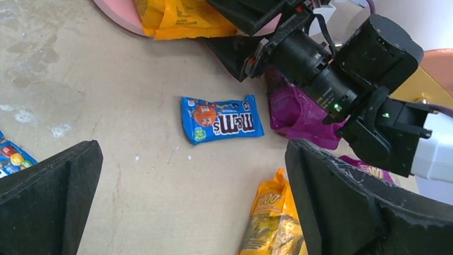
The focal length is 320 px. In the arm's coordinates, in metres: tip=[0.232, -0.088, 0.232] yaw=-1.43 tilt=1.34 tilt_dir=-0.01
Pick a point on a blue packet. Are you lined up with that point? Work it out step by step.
Blue packet: at (218, 120)
Spot straight below the gripper: (73, 201)
Offset right in the image ≈ 0.162 m
Offset up in the image ≈ 0.115 m
Image right, in the arm's axes = (cos(yaw), sin(yaw)) = (cos(-1.43), sin(-1.43)) = (0.140, -0.990)
Image up, in the arm's axes = (-sin(yaw), cos(yaw)) = (0.990, 0.140)
Move = offset right * image right + offset up * image up = 0.162 * (0.140, -0.990) + 0.115 * (0.990, 0.140) = (0.137, -0.144) m
Target = tip + move = (0.232, -0.088) + (0.137, -0.144) = (0.369, -0.232) m
Distance to move = sqrt(0.137^2 + (-0.144)^2) = 0.199 m
Lined up (within 0.02 m)? 0.199 >= 0.02, so no
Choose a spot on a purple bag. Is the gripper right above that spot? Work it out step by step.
Purple bag: at (297, 115)
Spot straight below the gripper: (73, 201)
Offset right in the image ≈ 0.284 m
Offset up in the image ≈ 0.141 m
Image right, in the arm's axes = (cos(yaw), sin(yaw)) = (cos(-1.43), sin(-1.43)) = (0.140, -0.990)
Image up, in the arm's axes = (-sin(yaw), cos(yaw)) = (0.990, 0.140)
Move = offset right * image right + offset up * image up = 0.284 * (0.140, -0.990) + 0.141 * (0.990, 0.140) = (0.179, -0.261) m
Target = tip + move = (0.232, -0.088) + (0.179, -0.261) = (0.411, -0.349) m
Distance to move = sqrt(0.179^2 + (-0.261)^2) = 0.316 m
Lined up (within 0.02 m)? 0.316 >= 0.02, so no
